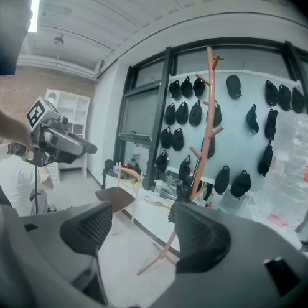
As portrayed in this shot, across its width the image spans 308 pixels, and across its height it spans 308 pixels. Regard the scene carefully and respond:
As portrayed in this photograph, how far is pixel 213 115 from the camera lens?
0.418 meters

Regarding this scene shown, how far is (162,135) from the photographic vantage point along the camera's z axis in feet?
3.798

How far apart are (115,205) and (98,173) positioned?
118.6 cm

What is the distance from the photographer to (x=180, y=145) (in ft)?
3.508

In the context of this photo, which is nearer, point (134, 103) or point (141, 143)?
point (141, 143)

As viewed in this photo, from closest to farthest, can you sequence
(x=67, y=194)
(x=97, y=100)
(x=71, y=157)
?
(x=71, y=157) → (x=67, y=194) → (x=97, y=100)

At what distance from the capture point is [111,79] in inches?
57.95

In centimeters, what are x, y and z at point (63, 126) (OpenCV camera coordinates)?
(-23.8, -7.7, 18.1)

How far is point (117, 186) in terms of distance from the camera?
3.793 ft

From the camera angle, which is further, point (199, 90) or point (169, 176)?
point (169, 176)

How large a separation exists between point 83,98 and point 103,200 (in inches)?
90.26

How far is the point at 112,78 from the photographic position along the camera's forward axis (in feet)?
4.752

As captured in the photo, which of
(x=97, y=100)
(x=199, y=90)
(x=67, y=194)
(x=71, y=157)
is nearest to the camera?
(x=71, y=157)

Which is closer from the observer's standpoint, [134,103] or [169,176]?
[169,176]

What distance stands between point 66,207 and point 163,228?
4.383 ft

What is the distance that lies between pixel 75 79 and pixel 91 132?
4.938ft

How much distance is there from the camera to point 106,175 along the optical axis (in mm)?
1493

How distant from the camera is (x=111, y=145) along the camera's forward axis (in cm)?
168.9

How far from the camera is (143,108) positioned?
1.385 meters

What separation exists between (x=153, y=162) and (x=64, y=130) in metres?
1.072

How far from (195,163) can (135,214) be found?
935 mm

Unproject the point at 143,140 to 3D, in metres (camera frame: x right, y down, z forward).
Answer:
(-0.161, -0.191, 1.351)

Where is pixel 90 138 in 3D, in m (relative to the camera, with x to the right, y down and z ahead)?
(-1.544, -0.391, 1.987)
